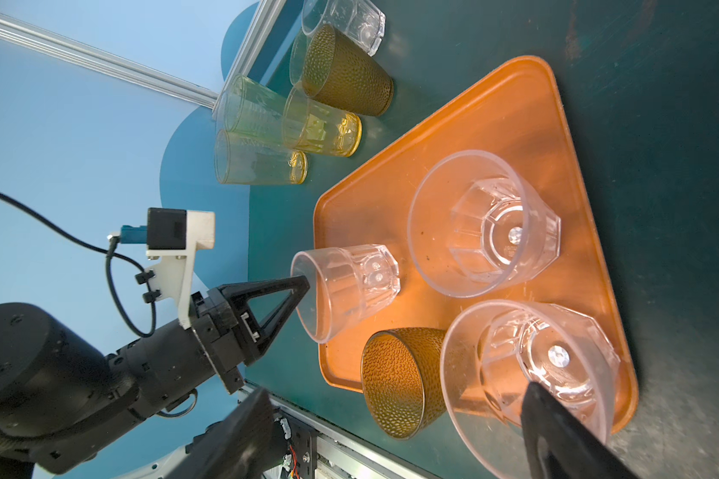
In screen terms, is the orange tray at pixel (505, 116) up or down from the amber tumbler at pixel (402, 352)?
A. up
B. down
A. up
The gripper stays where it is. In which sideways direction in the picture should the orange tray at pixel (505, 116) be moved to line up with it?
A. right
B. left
B. left
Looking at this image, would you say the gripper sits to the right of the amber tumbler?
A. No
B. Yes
A. No
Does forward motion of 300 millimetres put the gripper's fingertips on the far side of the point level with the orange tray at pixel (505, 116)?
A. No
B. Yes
B. Yes
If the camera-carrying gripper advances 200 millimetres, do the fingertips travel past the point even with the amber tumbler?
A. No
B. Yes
B. Yes
